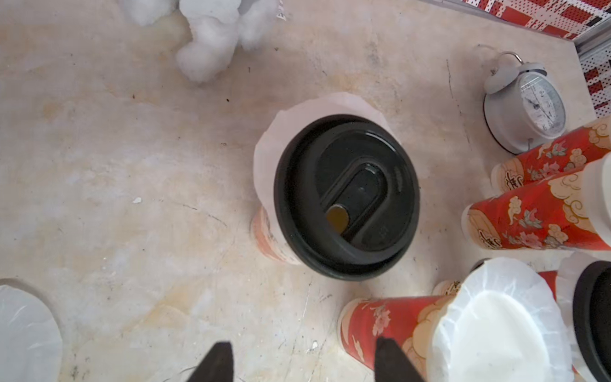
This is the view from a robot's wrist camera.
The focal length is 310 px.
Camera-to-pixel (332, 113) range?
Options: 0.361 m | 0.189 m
0.189 m
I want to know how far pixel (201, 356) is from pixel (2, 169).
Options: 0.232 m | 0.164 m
0.232 m
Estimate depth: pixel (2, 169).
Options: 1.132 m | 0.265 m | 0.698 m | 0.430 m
0.265 m
